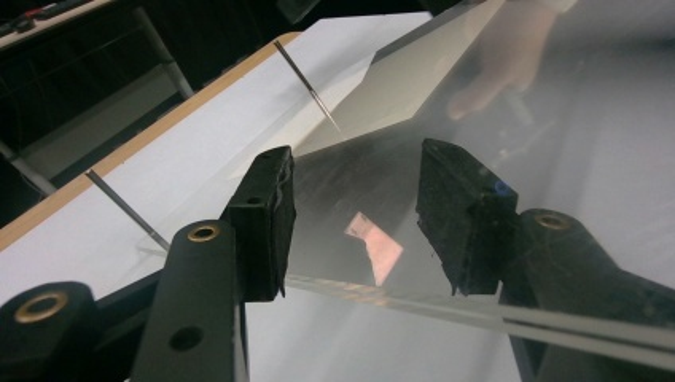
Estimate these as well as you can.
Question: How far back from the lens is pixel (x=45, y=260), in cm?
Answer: 29.7 cm

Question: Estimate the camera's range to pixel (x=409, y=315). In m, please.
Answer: 0.179 m

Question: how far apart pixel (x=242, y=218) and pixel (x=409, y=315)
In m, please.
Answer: 0.128 m

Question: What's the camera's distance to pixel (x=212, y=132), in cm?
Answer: 39.4 cm

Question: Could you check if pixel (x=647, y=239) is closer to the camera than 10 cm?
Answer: no

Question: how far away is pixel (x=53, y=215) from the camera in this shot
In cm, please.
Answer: 35.0 cm

